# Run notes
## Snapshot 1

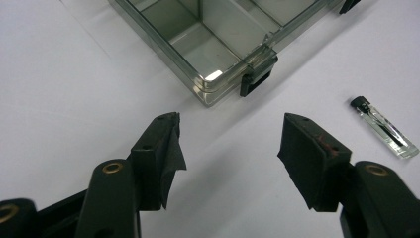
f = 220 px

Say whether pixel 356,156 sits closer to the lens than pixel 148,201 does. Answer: No.
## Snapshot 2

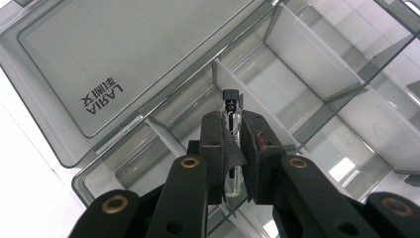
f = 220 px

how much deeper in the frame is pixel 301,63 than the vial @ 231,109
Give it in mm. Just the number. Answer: 28
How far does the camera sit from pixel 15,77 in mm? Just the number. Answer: 158
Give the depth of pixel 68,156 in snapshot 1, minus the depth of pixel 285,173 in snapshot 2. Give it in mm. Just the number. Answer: 73
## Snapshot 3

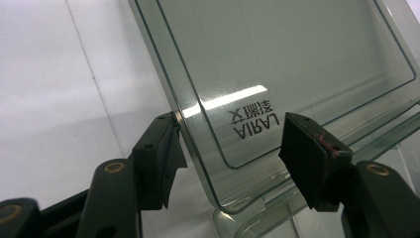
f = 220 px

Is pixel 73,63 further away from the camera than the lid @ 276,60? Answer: No.
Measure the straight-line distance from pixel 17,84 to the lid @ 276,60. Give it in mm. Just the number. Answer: 134
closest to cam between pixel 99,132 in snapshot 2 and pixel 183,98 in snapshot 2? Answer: pixel 99,132 in snapshot 2
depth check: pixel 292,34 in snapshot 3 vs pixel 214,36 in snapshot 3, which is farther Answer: pixel 292,34 in snapshot 3
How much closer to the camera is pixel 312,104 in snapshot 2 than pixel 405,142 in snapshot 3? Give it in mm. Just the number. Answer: 38
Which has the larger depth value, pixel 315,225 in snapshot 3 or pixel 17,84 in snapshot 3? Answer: pixel 315,225 in snapshot 3
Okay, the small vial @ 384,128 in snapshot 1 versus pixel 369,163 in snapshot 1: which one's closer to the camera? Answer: pixel 369,163 in snapshot 1
